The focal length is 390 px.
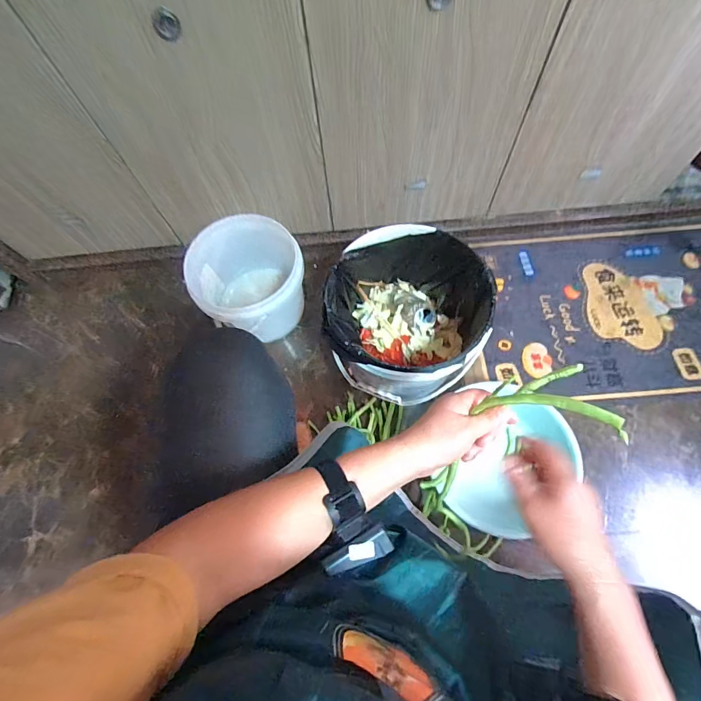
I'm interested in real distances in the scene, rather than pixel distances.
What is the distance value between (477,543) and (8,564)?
98.2 centimetres

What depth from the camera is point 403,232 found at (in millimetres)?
749

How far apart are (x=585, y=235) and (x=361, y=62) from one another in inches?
31.14

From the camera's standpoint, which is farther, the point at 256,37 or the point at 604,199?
the point at 604,199

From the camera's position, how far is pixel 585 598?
331 millimetres

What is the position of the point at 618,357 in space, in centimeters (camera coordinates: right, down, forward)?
(64.8, 1.6, 95.4)

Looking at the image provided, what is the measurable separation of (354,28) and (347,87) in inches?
3.62

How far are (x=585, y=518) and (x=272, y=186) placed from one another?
866 mm

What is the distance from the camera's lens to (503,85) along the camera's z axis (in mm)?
729

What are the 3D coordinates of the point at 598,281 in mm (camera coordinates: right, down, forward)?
(655, -181, 1042)

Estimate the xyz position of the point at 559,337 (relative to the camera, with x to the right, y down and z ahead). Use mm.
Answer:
(519, -33, 981)

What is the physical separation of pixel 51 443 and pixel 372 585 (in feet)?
2.898

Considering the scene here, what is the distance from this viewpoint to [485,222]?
1071mm

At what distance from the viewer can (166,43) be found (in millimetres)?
635

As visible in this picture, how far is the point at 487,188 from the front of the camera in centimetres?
96.4

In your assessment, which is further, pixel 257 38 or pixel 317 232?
pixel 317 232

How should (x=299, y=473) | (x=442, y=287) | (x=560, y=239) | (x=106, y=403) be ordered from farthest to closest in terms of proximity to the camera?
(x=560, y=239) → (x=106, y=403) → (x=442, y=287) → (x=299, y=473)

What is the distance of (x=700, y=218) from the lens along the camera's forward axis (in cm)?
111.5

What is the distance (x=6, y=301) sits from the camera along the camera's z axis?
102.9cm

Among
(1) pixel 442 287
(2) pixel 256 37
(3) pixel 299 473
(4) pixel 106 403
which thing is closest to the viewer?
(3) pixel 299 473

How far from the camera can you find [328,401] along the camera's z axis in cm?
99.5

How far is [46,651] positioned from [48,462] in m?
0.940

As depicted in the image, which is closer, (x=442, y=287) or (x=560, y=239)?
(x=442, y=287)
